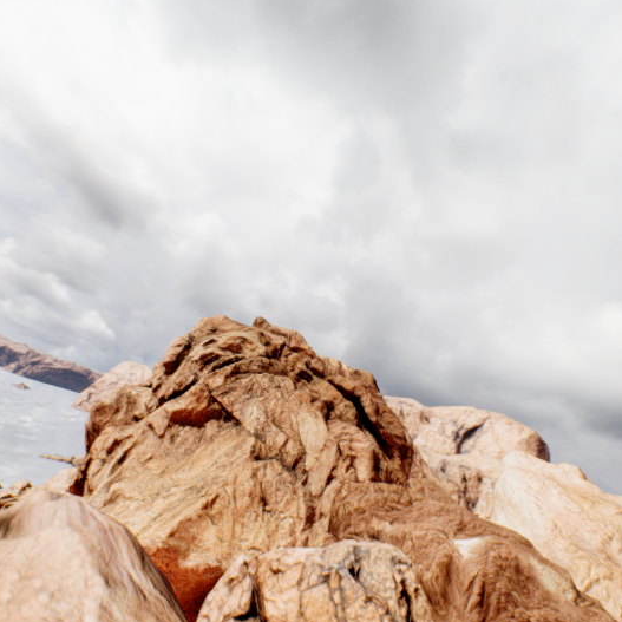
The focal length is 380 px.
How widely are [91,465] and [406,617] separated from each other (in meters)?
29.4

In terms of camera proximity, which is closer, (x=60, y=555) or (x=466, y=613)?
(x=60, y=555)

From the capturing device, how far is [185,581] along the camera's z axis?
2539cm

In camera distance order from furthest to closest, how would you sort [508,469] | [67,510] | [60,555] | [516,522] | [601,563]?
1. [508,469]
2. [516,522]
3. [601,563]
4. [67,510]
5. [60,555]

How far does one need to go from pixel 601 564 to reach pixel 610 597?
1.84m

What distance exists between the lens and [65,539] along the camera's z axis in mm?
2535

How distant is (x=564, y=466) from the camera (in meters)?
38.0

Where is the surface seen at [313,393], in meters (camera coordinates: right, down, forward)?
(0.12, 9.55, 41.49)

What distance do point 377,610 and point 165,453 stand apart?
19906mm

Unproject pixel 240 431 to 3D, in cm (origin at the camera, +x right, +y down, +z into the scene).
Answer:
(-644, 1120, 3379)

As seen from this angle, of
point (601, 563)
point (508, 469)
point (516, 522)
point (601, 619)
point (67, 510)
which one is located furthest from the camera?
point (508, 469)

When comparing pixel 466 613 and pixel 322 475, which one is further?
pixel 322 475

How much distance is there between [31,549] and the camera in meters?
2.39

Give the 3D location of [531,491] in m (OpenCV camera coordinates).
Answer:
(18.63, 15.74, 33.17)

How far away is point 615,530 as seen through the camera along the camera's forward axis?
28459mm

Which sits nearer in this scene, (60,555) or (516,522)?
(60,555)

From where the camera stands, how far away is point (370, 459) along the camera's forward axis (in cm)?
3816

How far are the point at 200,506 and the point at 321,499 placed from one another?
1048 centimetres

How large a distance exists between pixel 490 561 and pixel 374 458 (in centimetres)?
1688

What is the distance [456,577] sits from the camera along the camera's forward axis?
22893 millimetres

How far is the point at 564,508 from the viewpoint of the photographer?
103 ft

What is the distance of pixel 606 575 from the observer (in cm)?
2712

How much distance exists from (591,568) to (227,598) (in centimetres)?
2521
